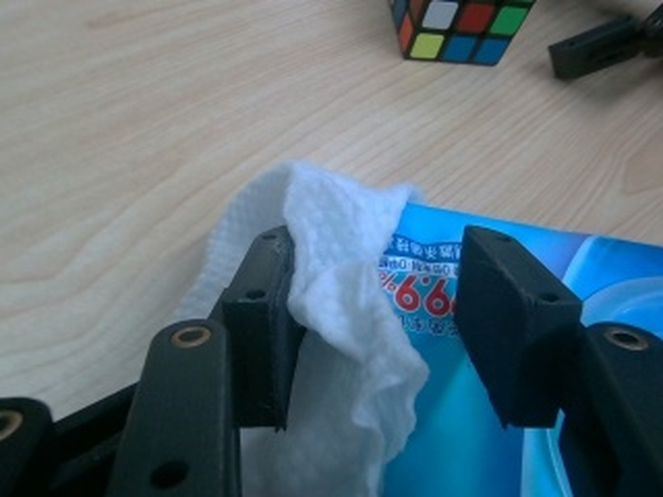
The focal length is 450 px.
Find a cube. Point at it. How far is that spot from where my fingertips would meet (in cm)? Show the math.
Where the fingertips would meet: pixel (378, 278), depth ≈ 11.4 cm
Cube: pixel (460, 32), depth ≈ 22.8 cm
Forward = object depth - fingertip depth = 22.8 - 11.4 = 11.4 cm
Right of the fingertips ≈ 5.2 cm
Down from the fingertips ≈ -11.8 cm
Straight-line distance = √(forward² + right² + down²) = √(11.4² + 5.2² + (-11.8)²) = 17.2 cm
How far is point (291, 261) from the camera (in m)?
0.10
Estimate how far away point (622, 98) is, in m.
0.26
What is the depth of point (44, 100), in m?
0.19
